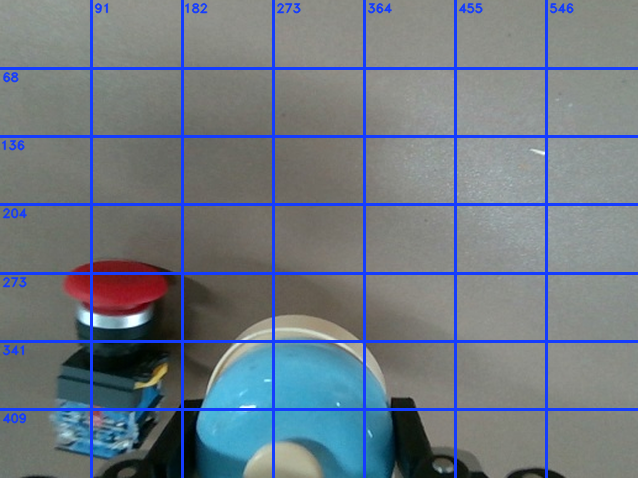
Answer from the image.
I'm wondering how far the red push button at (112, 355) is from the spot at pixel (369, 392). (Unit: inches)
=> 4.5 inches
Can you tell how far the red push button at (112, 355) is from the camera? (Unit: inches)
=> 7.5 inches
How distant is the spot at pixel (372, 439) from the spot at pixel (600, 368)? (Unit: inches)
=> 5.2 inches
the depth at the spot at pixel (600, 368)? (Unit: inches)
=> 8.0 inches
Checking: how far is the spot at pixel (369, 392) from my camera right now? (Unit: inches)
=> 5.2 inches
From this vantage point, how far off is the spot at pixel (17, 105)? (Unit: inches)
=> 8.1 inches
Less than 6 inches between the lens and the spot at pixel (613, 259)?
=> no
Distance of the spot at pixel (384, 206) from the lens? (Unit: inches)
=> 7.8 inches
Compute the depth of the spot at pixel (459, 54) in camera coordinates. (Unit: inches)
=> 7.4 inches
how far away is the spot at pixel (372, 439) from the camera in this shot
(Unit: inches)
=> 5.0 inches
